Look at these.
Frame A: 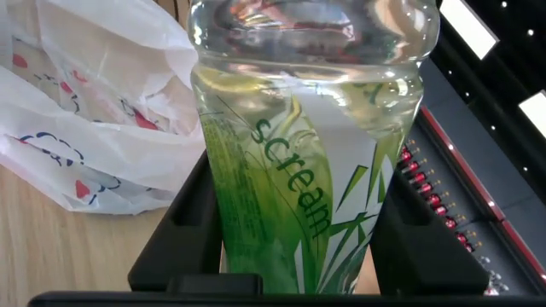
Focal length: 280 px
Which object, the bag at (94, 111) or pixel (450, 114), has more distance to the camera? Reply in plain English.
pixel (450, 114)
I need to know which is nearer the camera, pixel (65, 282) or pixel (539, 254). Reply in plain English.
Closer: pixel (65, 282)
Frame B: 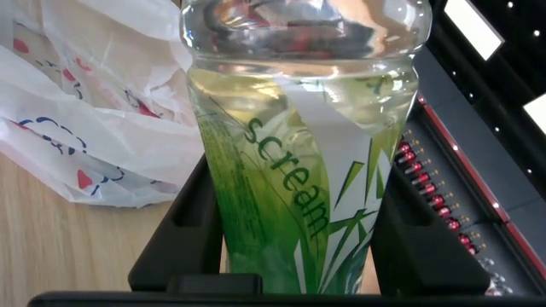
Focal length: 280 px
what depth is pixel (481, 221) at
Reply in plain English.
Somewhere near 5.5 feet.
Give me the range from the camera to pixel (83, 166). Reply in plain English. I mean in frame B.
Around 0.4 feet.
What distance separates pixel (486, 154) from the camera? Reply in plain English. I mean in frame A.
It's 5.7 feet away.
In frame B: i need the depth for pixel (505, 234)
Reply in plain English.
5.2 feet or so.
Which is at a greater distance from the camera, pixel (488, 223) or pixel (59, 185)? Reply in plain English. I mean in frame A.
That's pixel (488, 223).
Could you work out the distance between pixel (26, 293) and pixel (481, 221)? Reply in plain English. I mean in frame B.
That's roughly 6.9 feet.
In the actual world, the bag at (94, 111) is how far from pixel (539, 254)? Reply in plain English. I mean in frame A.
That's roughly 7.3 feet.
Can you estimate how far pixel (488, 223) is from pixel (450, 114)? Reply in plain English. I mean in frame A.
2.3 feet or so.
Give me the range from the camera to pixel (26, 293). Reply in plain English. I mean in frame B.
Around 0.4 feet.
